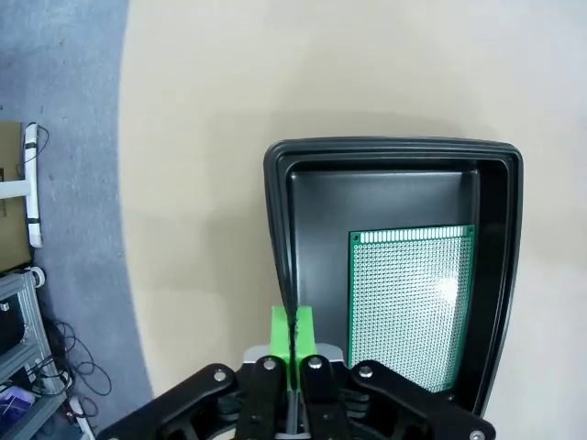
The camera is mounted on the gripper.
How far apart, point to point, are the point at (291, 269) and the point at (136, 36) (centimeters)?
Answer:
~16.5cm
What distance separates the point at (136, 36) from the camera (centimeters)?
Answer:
~16.2cm
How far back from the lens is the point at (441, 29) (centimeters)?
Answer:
~16.5cm
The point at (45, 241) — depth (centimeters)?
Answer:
~108.0cm
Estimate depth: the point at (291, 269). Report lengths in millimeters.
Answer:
~138mm
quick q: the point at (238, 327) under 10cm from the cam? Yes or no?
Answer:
no
